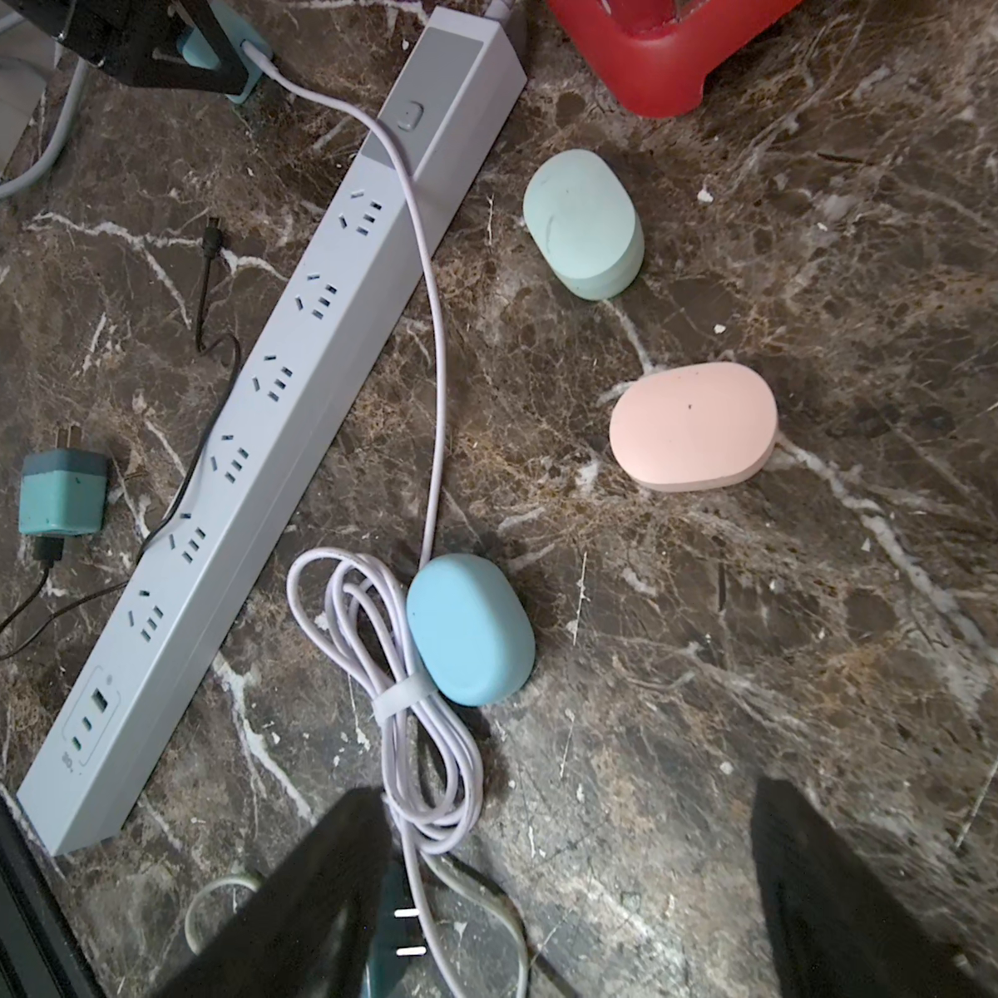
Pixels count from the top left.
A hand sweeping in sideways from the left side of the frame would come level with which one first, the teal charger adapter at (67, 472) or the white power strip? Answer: the teal charger adapter
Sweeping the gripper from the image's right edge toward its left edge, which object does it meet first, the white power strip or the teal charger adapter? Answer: the white power strip
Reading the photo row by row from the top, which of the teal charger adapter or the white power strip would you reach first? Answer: the white power strip
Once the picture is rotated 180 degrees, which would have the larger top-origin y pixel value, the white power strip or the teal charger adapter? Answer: the white power strip
